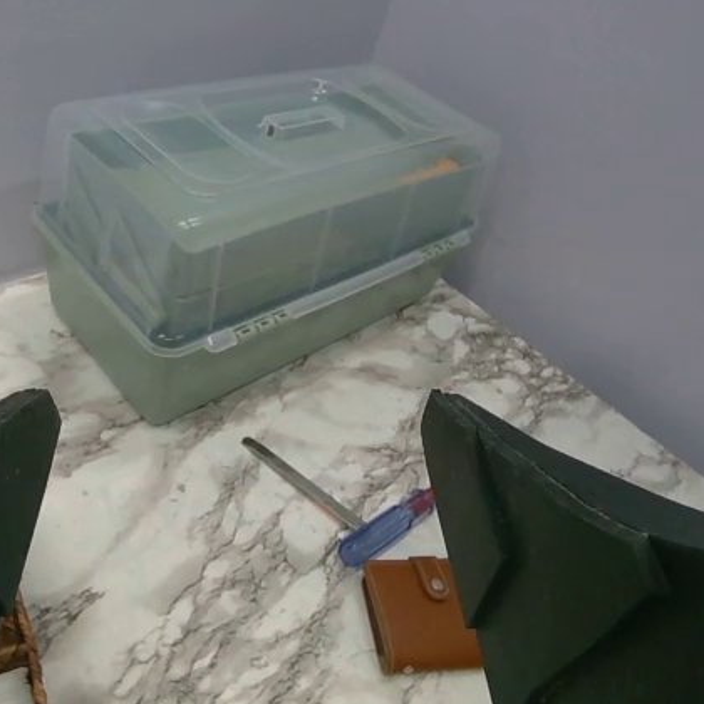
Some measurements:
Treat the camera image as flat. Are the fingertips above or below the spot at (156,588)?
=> above
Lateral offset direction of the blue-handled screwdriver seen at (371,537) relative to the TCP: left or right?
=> right
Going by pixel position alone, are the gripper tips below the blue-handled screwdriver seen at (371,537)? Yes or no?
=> no
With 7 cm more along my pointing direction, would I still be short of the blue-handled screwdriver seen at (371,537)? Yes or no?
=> yes
